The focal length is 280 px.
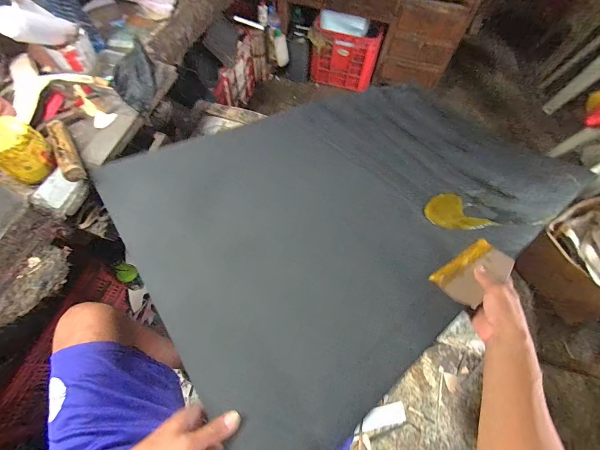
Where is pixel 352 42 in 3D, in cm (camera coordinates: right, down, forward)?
(27.3, -95.3, 144.7)

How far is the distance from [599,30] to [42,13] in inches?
99.22

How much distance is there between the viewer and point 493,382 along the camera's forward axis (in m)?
0.393

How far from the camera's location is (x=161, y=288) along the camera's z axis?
69.5cm

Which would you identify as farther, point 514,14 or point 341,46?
point 514,14

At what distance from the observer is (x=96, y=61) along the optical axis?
70.6 cm

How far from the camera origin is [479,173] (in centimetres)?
74.5

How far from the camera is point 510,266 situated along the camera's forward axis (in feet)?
1.687

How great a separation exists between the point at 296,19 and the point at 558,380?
1.977m

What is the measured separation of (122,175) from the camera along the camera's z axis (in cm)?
59.7

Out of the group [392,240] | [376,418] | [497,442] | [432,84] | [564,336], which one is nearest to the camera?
[497,442]

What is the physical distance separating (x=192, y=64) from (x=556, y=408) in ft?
6.252

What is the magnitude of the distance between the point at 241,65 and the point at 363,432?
5.409 ft

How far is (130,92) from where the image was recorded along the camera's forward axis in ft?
2.100

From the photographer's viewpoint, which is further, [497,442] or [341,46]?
[341,46]

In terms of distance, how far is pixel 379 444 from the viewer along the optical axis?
909mm

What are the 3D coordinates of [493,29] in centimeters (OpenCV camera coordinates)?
(134.1, -135.4, 192.5)

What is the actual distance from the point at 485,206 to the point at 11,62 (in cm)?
124.5

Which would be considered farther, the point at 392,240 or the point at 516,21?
the point at 516,21

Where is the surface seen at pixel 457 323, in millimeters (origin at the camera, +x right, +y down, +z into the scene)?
(366, 228, 643)

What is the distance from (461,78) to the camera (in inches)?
82.50

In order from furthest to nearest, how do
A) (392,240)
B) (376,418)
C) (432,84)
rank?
(432,84) → (376,418) → (392,240)

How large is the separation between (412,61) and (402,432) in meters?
1.645
